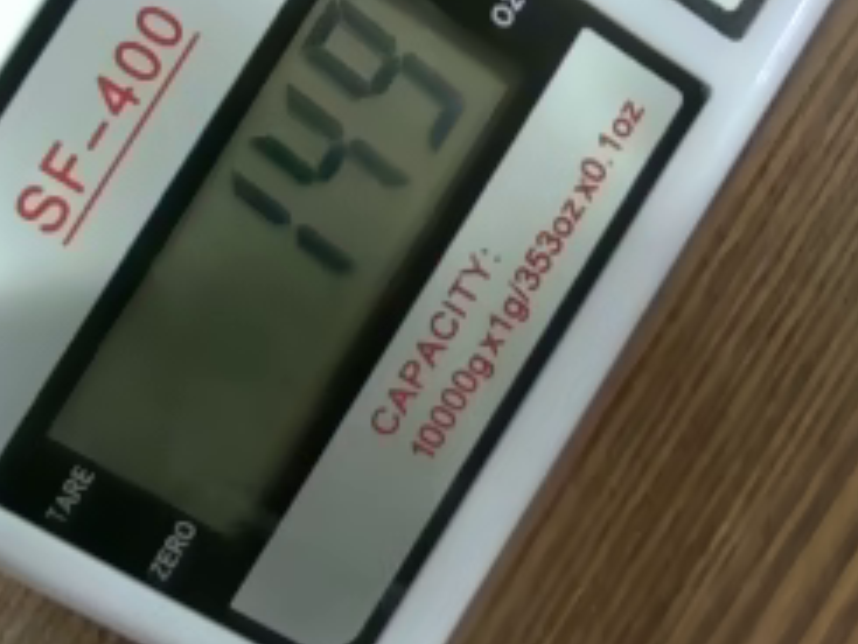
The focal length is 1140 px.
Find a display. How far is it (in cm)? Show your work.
Pixel: (358, 134)
Endpoints: (152, 488), (430, 6)
Size in the image = √((430 − 152)² + (488 − 6)²) = 556 px
True size ≈ 5.1 cm
Depth = focal length × true size / size in the image = 1140 × 5.1 / 556 = 10.5 cm
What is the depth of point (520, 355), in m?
0.109
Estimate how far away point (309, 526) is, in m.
0.106
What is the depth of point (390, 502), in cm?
10.7
